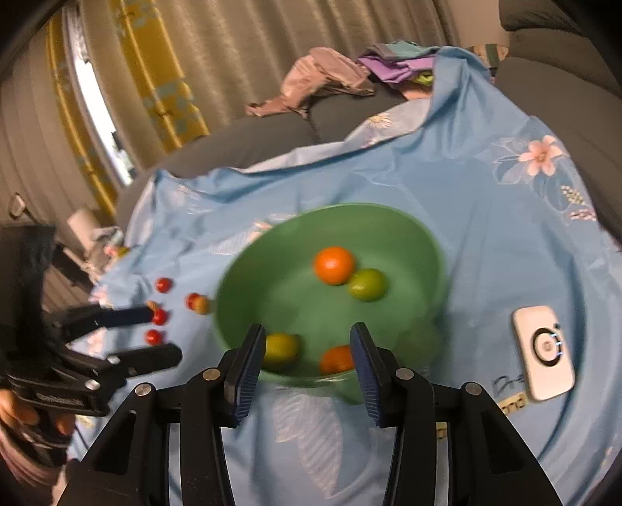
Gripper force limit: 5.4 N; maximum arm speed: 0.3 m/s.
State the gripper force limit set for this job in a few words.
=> 5.4 N
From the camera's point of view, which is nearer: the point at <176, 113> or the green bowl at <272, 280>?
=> The green bowl at <272, 280>
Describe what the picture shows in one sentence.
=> A black gripper reaches toward a green bowl holding orange and yellow-green fruits on a blue floral sheet, with small red items to the left, a pale device to the right, and a grey sofa behind.
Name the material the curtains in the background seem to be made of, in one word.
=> Fabric
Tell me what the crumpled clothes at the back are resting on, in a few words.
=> The grey sofa
